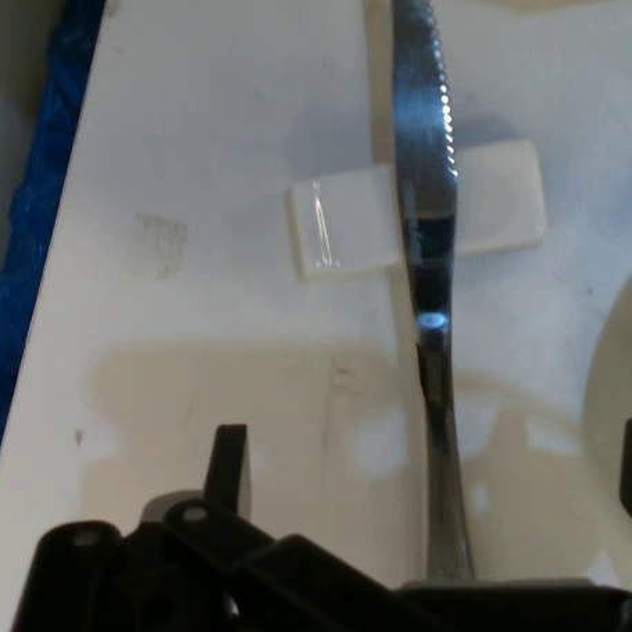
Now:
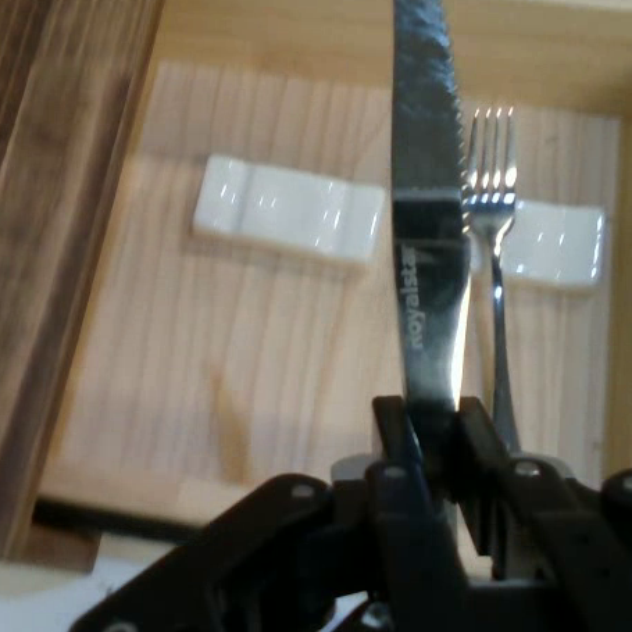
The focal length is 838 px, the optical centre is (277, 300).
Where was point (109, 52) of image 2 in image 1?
out of view
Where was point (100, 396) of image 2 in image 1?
out of view
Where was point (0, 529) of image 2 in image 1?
out of view
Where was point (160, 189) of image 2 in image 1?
out of view
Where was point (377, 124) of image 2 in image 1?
out of view
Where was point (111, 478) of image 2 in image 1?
out of view
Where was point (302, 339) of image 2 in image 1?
out of view
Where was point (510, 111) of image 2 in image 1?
out of view
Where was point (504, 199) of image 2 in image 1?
out of view
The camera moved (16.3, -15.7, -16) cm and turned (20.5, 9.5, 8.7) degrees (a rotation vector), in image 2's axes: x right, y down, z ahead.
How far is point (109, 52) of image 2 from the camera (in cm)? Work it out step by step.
Match in image 1: out of view, so can't triangulate
Depth ≈ 39.9 cm
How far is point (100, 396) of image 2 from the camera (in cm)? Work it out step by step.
Match in image 1: out of view, so can't triangulate
Depth ≈ 46.3 cm
